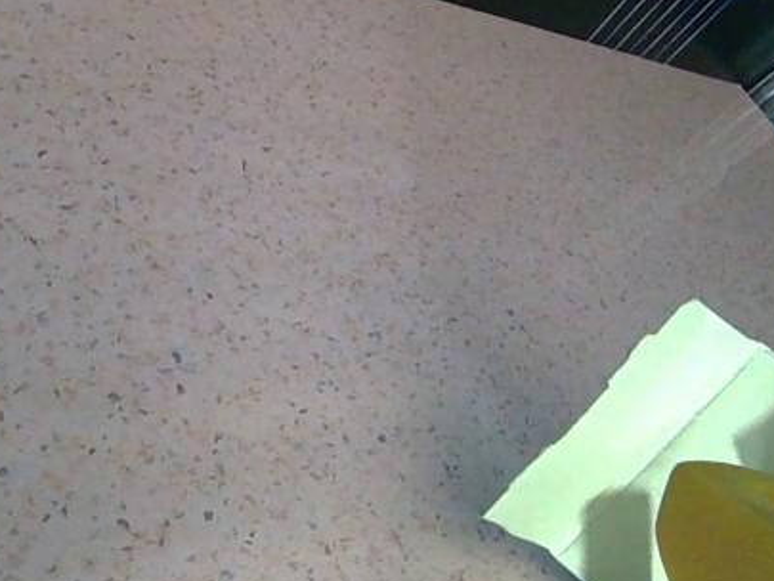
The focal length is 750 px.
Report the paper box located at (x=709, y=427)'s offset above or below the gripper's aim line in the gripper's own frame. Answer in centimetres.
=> down: 8.4 centimetres
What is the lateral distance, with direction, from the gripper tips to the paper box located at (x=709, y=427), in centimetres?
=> right: 12.8 centimetres
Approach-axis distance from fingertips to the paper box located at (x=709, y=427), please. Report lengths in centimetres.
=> ~10.7 centimetres
